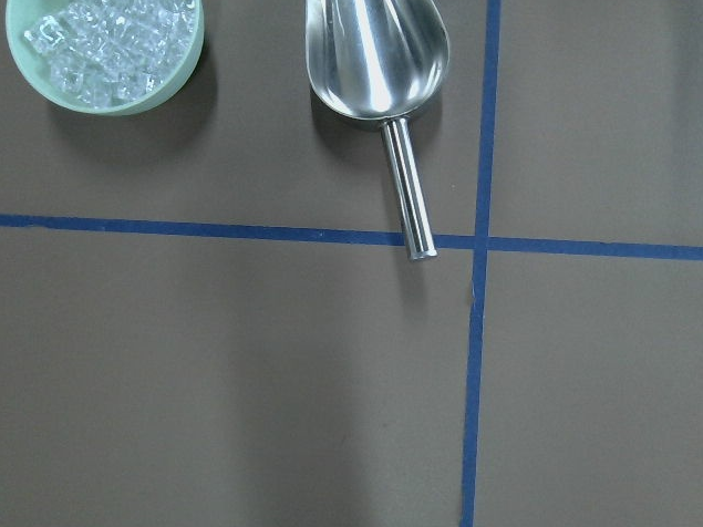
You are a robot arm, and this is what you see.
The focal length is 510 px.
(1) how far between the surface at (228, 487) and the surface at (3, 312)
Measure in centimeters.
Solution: 22.2
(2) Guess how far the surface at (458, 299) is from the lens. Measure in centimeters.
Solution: 37.6
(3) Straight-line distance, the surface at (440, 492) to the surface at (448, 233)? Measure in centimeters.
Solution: 19.0
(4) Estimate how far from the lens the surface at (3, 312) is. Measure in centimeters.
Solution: 40.0
